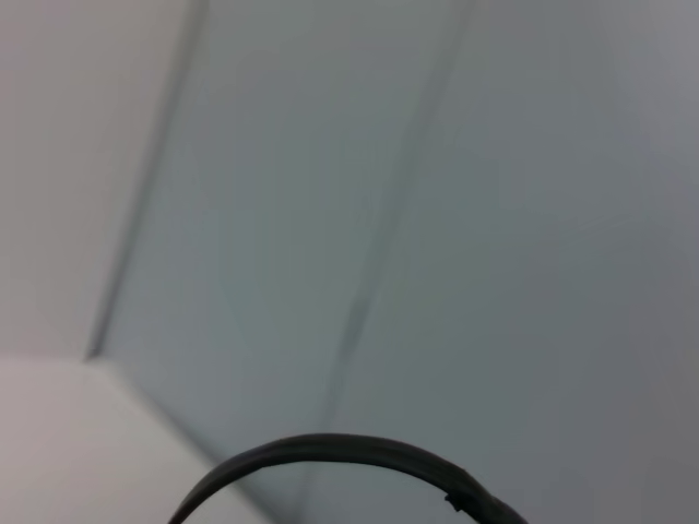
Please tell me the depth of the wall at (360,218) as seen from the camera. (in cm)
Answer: 56.2 centimetres.
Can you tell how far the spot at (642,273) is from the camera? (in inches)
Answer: 15.7 inches.
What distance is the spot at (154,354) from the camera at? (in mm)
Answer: 749 millimetres.
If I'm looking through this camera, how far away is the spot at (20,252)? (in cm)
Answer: 73.3 centimetres.
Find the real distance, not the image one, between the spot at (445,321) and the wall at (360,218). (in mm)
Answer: 124 millimetres.
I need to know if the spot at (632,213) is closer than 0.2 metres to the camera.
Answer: Nope.
